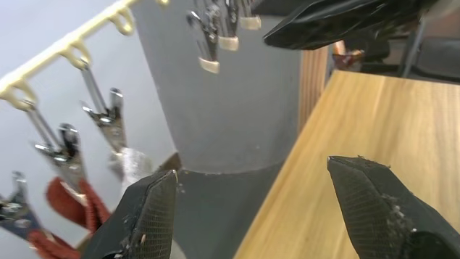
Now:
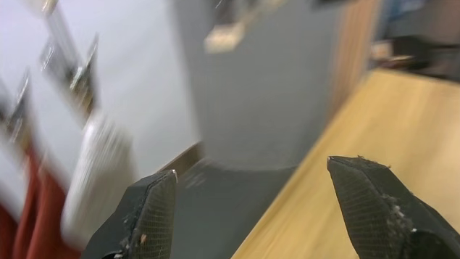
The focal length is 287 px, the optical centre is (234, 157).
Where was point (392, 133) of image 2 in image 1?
[360, 127]
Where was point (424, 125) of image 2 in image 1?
[385, 117]
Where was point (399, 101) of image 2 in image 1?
[361, 97]
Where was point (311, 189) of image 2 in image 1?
[295, 188]
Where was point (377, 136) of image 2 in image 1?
[347, 132]
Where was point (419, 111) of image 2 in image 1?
[380, 105]
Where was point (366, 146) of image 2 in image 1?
[338, 143]
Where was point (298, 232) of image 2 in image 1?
[290, 228]
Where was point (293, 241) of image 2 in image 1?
[286, 237]
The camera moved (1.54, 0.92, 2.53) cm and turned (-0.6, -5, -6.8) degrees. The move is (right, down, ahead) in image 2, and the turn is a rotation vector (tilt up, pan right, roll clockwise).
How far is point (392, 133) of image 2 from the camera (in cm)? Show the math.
Same point in image 1: (360, 127)
Lens distortion: small
Corrected for the turn = (360, 127) rotated by (0.6, 5, 6.8) degrees = (394, 140)
Disparity in y = 140 - 133 = 7 px, too small to triangulate
Estimated depth ≈ 38.3 cm
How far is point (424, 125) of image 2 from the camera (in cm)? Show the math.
Same point in image 1: (385, 117)
Lens distortion: small
Corrected for the turn = (385, 117) rotated by (0.6, 5, 6.8) degrees = (423, 132)
Disparity in y = 132 - 125 = 7 px, too small to triangulate
Estimated depth ≈ 39.1 cm
